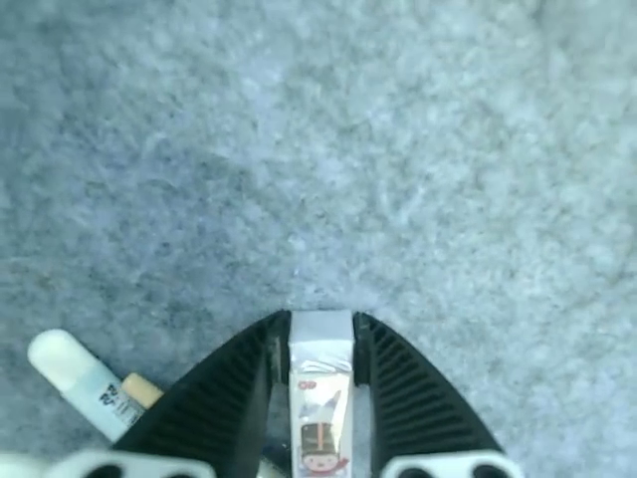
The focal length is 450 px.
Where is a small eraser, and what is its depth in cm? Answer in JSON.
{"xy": [320, 376], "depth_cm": 10.9}
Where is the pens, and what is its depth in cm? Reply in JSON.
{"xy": [78, 376], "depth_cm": 11.9}
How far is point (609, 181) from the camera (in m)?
0.106
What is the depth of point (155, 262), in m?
0.116
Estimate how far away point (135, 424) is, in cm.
8.3
